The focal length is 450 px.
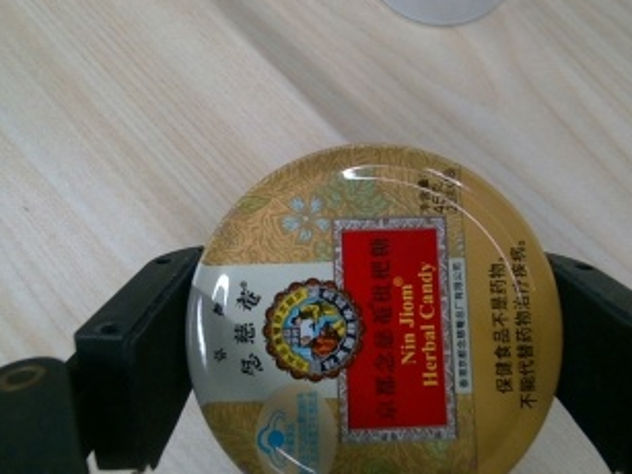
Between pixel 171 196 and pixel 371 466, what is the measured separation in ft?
0.37

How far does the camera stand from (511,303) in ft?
0.24

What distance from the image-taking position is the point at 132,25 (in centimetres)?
16.1

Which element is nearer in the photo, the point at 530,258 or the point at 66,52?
the point at 530,258

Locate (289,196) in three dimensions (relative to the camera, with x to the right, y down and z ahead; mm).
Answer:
(-4, -7, 74)

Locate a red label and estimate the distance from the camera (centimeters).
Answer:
[375, 324], 7.2 centimeters

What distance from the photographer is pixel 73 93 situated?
15.7 cm

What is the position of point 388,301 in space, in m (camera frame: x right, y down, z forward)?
(0.012, 0.011, 0.072)

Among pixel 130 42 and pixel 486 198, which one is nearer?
pixel 486 198

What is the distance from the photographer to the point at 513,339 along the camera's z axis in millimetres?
72

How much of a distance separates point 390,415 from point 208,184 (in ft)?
0.35

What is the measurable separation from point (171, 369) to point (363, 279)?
3.5 centimetres

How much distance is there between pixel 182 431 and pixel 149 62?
0.412 ft

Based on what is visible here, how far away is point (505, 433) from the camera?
70 millimetres

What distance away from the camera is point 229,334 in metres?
0.07

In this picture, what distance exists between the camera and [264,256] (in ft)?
0.24

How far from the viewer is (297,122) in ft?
0.51
